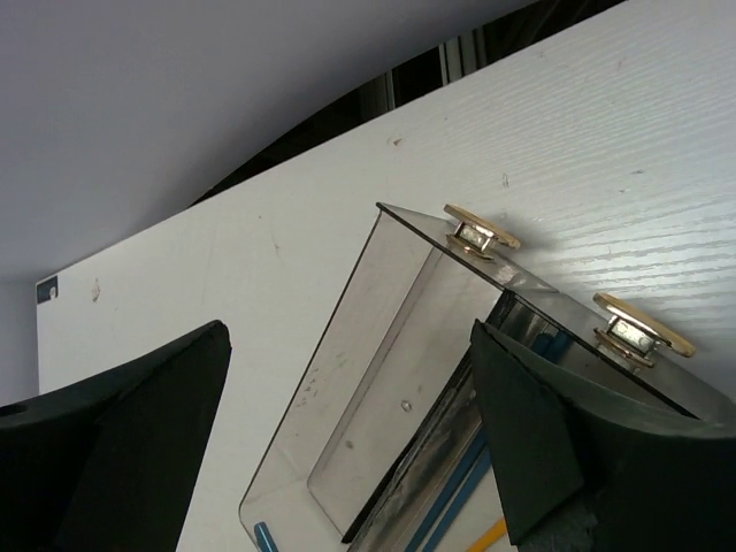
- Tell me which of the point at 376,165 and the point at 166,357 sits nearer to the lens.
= point at 166,357
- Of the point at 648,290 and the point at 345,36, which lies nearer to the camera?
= point at 648,290
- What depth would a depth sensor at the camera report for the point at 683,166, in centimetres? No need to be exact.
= 19
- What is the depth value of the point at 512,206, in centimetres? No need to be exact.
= 24
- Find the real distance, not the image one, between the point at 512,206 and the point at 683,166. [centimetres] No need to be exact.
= 8
